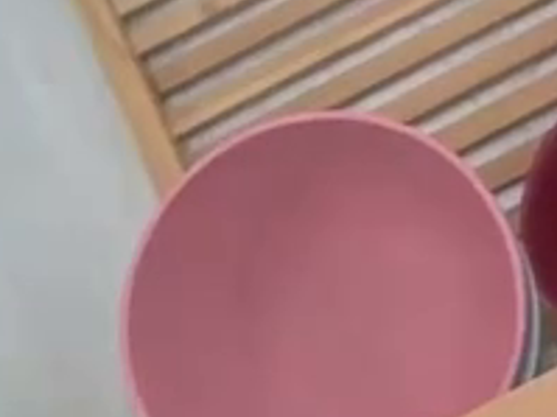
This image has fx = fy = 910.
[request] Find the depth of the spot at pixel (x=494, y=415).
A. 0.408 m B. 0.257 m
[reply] B
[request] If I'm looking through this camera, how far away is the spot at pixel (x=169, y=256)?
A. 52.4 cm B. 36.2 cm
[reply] B
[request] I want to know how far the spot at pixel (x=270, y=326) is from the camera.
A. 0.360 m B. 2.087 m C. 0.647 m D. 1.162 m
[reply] A
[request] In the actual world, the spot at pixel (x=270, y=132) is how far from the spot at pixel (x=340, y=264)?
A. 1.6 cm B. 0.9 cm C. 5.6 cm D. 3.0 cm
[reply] C
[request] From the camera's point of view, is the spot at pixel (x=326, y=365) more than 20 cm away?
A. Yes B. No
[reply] A
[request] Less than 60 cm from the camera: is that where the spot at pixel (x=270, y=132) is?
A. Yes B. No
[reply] A
